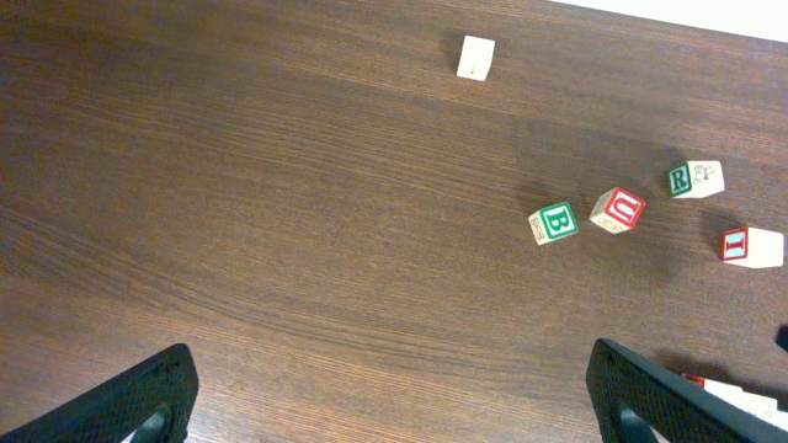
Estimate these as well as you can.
How far are the gripper fingertips from the block near x=617, y=211? Tell me briefly. Close to 34.6 cm.
